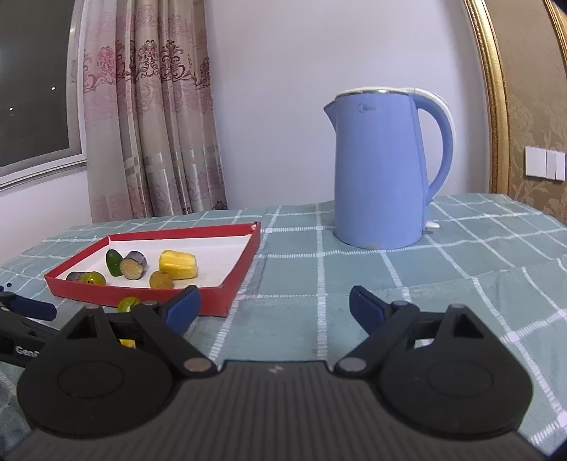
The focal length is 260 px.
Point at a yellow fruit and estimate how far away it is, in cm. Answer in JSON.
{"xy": [180, 265], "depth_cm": 31.2}
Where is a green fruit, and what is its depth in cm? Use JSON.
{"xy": [113, 256], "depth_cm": 34.2}
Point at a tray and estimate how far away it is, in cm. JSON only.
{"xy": [225, 250], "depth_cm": 40.6}
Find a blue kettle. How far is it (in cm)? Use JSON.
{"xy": [382, 191], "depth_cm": 34.1}
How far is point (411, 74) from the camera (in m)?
0.76
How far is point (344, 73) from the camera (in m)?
0.95
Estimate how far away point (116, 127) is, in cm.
84.1
